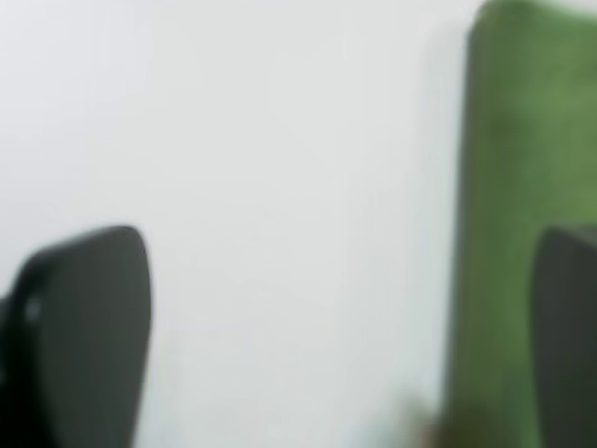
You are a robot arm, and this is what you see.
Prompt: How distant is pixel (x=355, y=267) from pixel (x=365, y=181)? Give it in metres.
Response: around 0.018 metres

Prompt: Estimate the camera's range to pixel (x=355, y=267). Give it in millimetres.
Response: around 145 millimetres

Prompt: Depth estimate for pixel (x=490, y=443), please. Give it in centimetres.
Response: around 14.3 centimetres

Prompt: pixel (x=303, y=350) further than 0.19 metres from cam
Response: no

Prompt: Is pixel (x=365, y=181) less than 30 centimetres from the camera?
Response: yes

